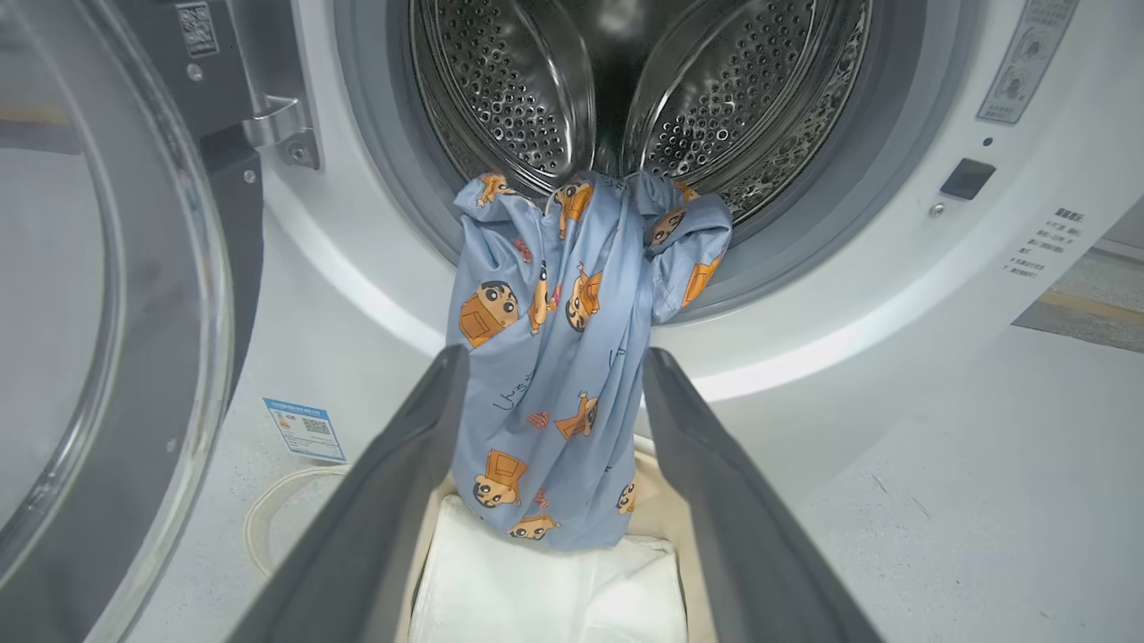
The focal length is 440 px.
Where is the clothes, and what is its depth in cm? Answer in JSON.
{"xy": [559, 357], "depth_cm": 34.0}
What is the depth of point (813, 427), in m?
0.394
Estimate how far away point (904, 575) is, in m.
0.548
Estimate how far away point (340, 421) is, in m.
0.464
